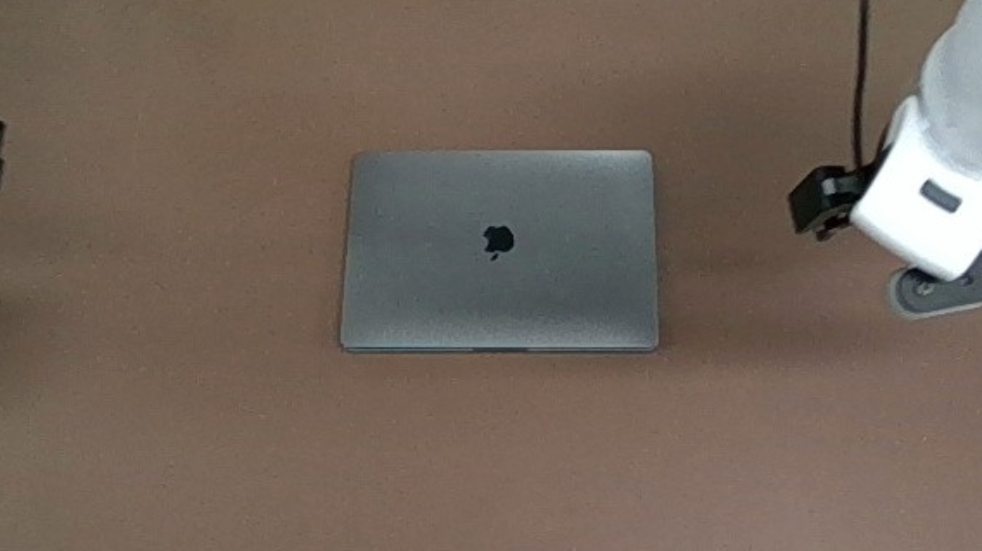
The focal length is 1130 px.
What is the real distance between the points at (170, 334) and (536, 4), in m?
0.514
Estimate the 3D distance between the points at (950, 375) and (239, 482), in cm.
68.2
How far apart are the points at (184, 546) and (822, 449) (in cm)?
59.7
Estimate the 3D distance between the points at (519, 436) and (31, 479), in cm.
45.6
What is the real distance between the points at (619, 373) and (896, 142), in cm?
54.7
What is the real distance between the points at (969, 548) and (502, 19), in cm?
70.8
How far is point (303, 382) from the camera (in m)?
1.084
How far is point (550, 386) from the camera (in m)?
1.082
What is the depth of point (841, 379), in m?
1.083
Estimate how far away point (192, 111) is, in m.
1.177
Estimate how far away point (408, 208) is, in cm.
112.3
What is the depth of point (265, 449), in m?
1.061
